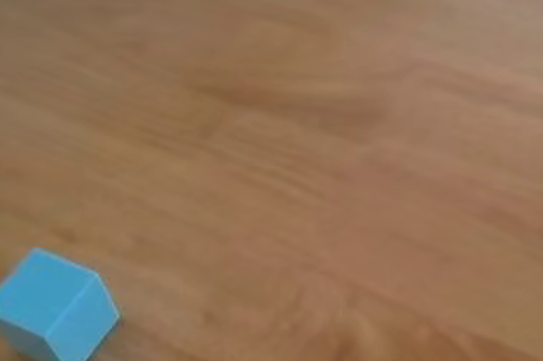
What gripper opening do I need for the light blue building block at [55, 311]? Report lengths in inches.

Roughly 1.6 in.

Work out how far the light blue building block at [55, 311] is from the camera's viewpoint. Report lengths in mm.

Roughly 233 mm.

